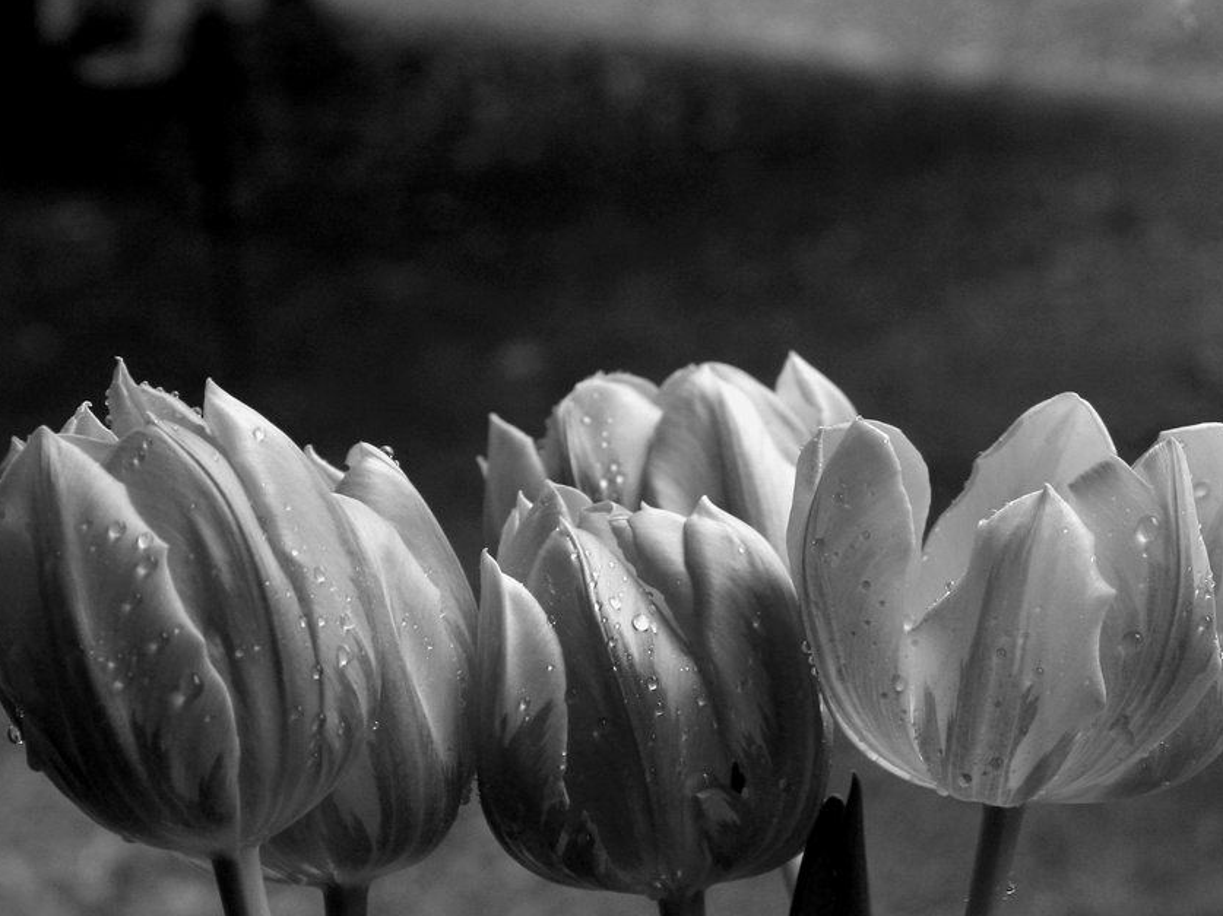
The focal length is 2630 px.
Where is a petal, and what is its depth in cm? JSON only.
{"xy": [103, 652], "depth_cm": 33.9}
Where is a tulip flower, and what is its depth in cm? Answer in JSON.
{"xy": [655, 769], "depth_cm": 36.4}
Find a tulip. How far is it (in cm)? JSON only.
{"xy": [1048, 605], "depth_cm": 34.6}
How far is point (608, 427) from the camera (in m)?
0.417
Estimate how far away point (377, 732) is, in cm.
35.8
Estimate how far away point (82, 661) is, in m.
0.339
